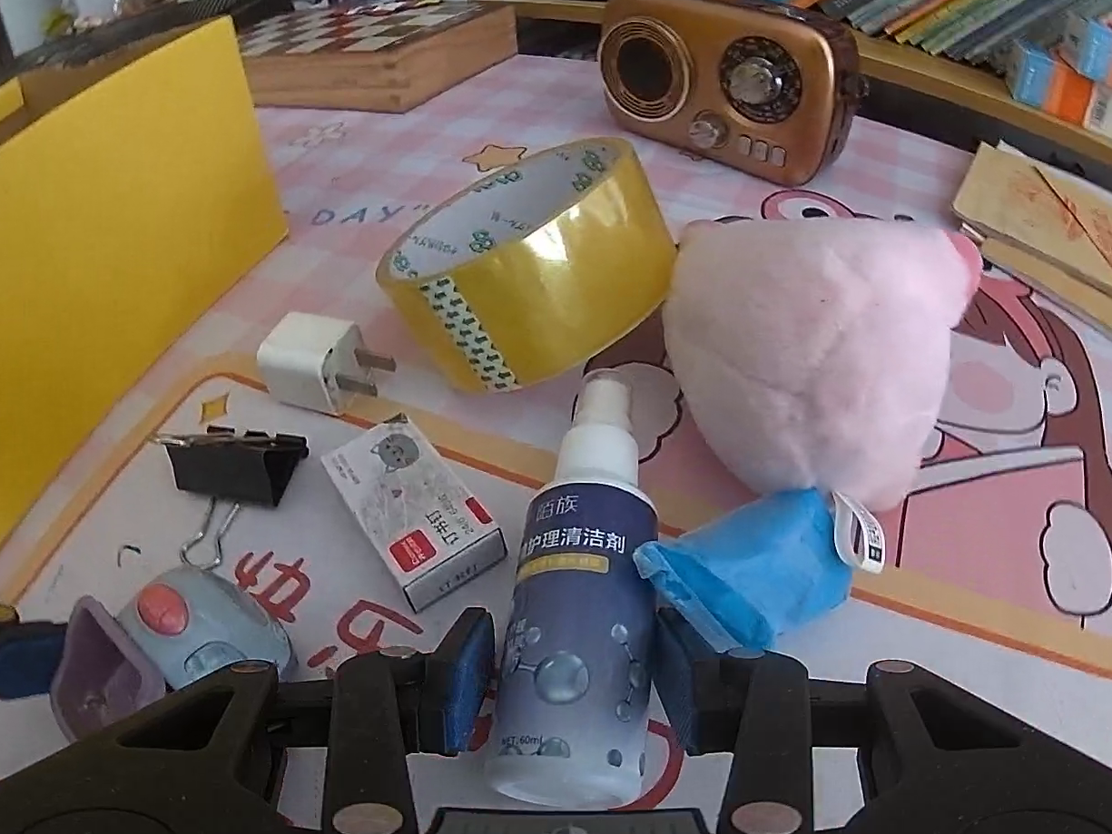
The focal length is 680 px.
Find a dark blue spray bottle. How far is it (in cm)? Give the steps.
Position in the image: (578, 585)
Opposite edges: (515, 584), (652, 589)
Span in pixels = √((652 − 515)² + (589 − 584)²) = 137 px
True span ≈ 2.8 cm
Distance from the camera = focal length × true span ÷ span in pixels = 680 × 2.8 ÷ 137 = 13.9 cm
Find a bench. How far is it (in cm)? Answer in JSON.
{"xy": [998, 676], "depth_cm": 15.1}
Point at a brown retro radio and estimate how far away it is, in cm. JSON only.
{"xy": [728, 82], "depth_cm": 28.6}
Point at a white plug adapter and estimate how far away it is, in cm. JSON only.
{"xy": [310, 364], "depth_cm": 20.3}
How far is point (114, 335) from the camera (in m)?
0.221
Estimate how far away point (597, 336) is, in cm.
19.1
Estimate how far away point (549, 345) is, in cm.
18.8
